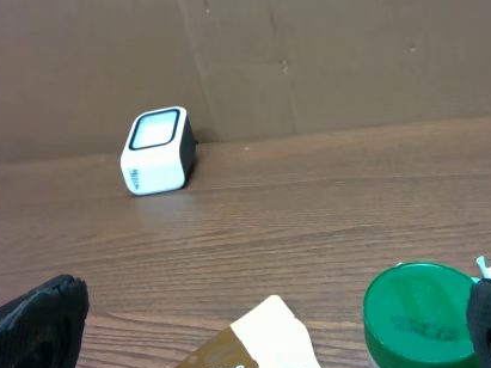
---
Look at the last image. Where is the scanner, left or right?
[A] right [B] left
[B]
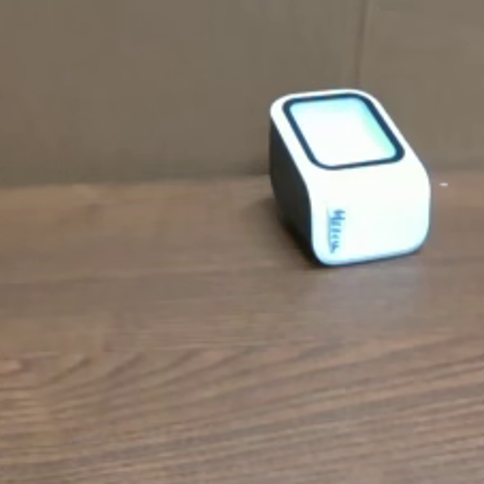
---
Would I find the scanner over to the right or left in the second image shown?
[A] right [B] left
[A]
